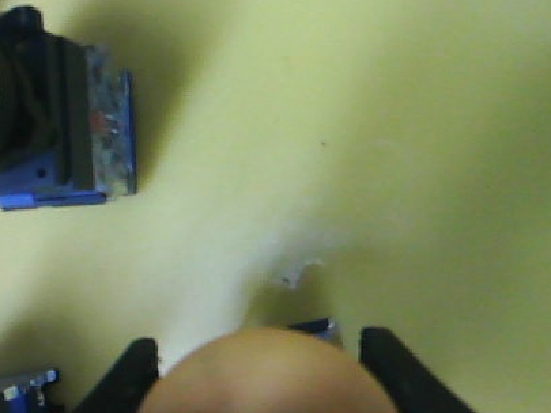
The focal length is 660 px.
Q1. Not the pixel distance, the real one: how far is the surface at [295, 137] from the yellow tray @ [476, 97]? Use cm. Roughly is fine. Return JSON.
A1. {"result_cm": 4}

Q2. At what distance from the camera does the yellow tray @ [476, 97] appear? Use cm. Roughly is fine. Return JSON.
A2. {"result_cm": 15}

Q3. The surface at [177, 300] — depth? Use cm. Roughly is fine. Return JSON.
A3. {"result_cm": 16}

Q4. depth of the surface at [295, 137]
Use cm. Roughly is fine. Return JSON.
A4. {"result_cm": 16}

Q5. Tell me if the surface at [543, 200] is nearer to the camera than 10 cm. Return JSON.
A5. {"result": false}

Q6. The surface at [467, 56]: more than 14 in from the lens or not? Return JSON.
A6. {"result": false}

